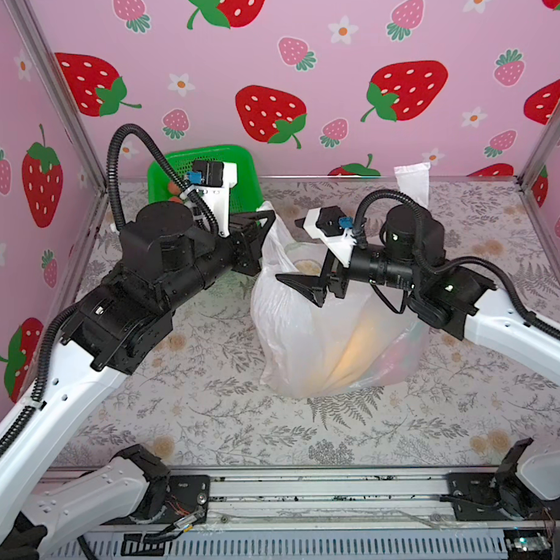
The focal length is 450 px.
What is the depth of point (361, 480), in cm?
78.4
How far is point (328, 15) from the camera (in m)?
0.93
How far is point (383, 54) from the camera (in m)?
1.00
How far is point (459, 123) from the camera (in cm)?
114.7
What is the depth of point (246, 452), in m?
0.81
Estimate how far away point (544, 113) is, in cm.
112.2
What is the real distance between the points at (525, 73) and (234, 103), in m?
0.69
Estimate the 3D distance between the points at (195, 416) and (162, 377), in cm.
10.7
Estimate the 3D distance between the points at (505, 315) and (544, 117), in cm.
81.5
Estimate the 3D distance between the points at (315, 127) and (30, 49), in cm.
65.9
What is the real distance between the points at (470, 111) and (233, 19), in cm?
61.9
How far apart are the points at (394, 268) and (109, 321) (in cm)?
36.1
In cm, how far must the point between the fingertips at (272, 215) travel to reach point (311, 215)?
6.7
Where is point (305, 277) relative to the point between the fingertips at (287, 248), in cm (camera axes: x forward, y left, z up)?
-6.6, -2.6, -3.7
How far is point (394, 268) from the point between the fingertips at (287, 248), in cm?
16.9
